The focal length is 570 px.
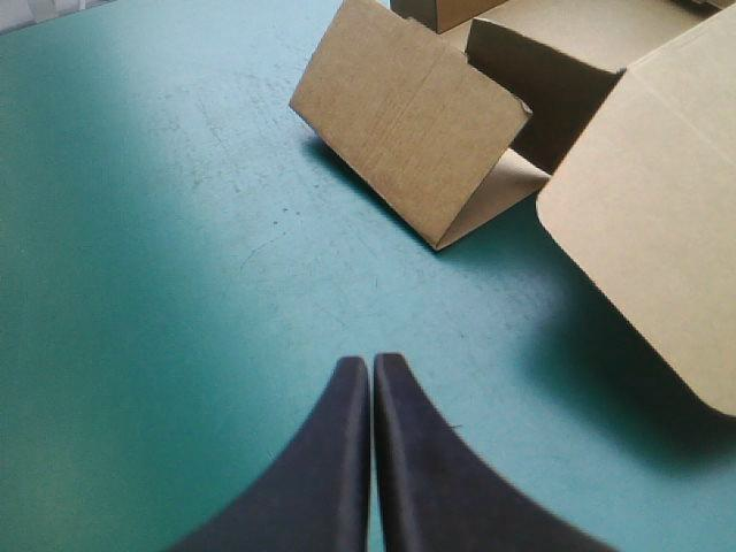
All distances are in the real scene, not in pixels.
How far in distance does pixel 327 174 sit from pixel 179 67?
228mm

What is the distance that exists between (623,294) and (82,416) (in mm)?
277

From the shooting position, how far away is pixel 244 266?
366mm

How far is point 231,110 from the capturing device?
486mm

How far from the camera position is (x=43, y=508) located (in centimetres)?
27.7

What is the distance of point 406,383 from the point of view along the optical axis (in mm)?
101

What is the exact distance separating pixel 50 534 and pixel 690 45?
353 millimetres

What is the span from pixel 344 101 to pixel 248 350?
0.186 metres

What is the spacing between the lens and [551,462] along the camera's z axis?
10.43 inches

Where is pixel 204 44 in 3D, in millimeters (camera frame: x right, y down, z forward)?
(-159, -204, 572)

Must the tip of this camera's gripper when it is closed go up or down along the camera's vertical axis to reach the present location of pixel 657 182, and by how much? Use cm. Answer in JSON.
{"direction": "up", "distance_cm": 5.8}

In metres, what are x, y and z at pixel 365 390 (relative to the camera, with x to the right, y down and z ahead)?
(0.000, 0.025, 0.100)

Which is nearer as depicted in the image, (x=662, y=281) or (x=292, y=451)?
(x=292, y=451)

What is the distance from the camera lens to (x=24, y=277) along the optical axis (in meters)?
0.382

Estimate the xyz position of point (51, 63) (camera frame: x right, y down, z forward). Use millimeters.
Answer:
(-313, -185, 577)

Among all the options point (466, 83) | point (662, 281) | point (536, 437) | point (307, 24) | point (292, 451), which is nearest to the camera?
point (292, 451)

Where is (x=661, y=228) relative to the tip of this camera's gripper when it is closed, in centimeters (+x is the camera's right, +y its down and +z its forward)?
(11.6, -3.9, 10.7)

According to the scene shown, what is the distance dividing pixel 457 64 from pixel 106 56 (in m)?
0.402

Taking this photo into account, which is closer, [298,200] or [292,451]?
[292,451]

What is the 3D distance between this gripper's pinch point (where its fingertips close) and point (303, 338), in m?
0.209

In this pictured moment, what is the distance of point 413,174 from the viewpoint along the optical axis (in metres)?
0.362

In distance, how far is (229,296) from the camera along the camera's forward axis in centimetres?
35.2

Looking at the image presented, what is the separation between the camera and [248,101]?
49.4 cm

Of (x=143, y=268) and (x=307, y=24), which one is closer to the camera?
(x=143, y=268)

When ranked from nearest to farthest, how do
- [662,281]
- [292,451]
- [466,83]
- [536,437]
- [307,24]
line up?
[292,451], [662,281], [536,437], [466,83], [307,24]

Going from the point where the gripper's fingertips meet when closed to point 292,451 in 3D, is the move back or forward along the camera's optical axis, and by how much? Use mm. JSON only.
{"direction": "back", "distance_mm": 39}

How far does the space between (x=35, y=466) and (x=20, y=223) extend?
0.199m
